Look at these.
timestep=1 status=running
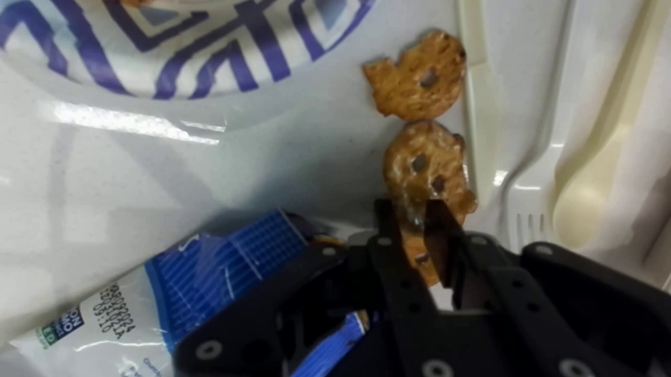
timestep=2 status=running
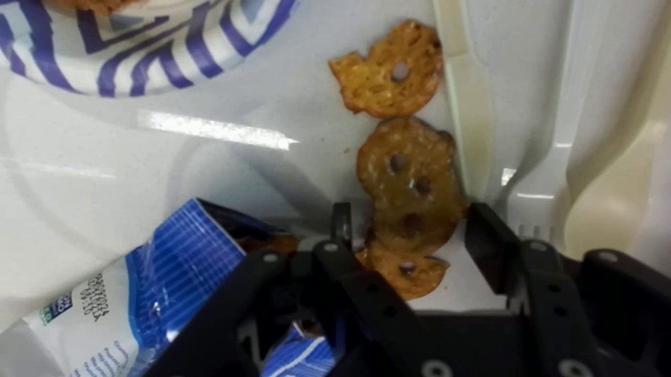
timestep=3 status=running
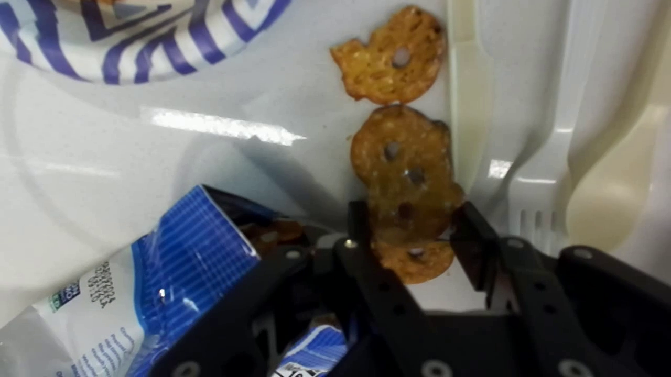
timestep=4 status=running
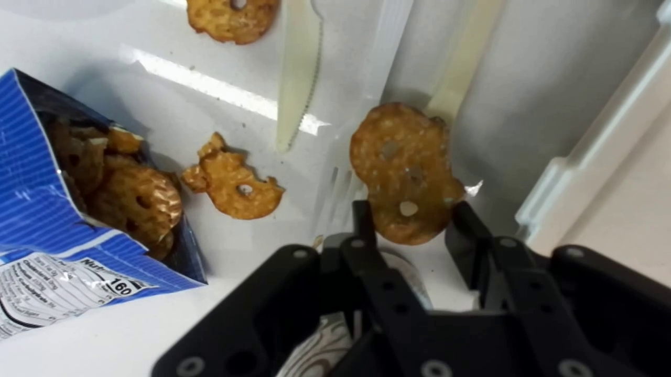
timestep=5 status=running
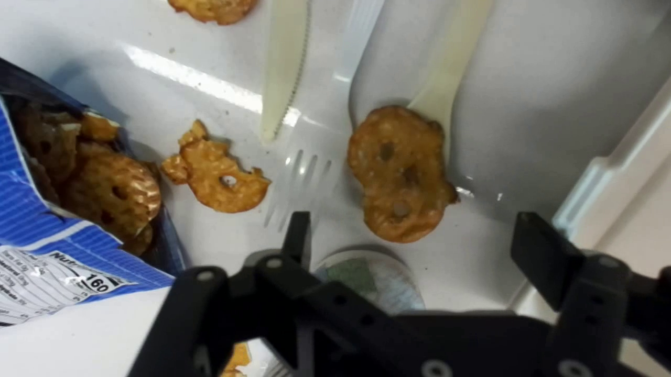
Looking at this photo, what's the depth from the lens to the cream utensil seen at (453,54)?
Roughly 15.1 cm from the viewpoint.
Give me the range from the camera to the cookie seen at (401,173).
That's 16.6 cm.
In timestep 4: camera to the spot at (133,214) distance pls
Maybe 18.7 cm.
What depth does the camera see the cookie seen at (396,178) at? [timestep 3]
Maybe 15.6 cm.
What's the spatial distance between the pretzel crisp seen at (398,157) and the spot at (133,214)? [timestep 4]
My estimate is 13.0 cm.
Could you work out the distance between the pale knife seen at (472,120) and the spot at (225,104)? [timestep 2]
Around 10.0 cm.
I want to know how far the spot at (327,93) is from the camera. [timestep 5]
I'd estimate 16.7 cm.
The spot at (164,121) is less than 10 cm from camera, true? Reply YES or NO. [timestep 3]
NO.
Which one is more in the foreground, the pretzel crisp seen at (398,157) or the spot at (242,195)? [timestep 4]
That would be the pretzel crisp seen at (398,157).
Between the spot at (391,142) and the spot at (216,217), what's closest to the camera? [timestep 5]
The spot at (391,142) sits closer.
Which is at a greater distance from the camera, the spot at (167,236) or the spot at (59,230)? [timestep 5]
I'd go with the spot at (167,236).
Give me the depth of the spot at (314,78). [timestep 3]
That's 15.5 cm.
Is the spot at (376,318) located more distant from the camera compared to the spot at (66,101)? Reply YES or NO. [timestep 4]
NO.
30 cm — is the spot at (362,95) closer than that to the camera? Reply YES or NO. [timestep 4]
YES.
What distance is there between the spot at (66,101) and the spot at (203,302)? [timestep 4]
Around 12.7 cm.
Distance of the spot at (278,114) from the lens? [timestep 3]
Roughly 16.0 cm.
